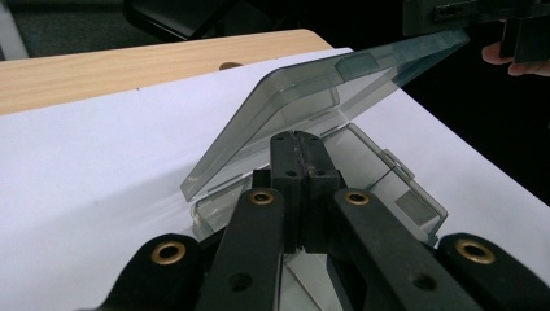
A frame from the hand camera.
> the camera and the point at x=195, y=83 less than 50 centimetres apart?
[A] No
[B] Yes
B
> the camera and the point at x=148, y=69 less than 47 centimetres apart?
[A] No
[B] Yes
B
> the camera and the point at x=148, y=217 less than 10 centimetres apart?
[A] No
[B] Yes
A
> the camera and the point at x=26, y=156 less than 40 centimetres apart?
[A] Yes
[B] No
A
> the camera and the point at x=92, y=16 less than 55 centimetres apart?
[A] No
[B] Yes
A
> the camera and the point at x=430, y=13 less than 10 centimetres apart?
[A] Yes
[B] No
B
